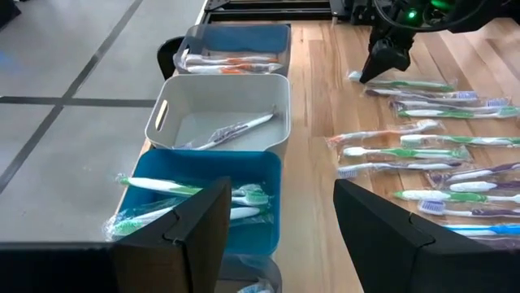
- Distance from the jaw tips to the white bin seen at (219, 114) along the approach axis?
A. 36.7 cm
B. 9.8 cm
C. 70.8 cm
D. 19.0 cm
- A.
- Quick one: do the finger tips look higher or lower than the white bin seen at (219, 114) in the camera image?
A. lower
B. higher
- A.
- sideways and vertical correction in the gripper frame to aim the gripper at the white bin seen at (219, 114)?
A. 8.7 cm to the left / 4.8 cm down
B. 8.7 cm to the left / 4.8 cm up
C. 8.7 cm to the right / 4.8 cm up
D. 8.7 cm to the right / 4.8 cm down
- A.
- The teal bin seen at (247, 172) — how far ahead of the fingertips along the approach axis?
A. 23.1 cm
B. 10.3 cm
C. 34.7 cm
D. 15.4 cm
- A.
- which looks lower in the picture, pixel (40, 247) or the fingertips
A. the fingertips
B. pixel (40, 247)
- B.
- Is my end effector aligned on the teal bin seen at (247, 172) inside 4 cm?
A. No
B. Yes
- A.
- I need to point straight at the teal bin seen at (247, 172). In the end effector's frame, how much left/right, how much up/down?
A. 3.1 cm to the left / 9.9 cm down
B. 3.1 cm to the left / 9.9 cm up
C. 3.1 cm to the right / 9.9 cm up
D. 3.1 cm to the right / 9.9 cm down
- A.
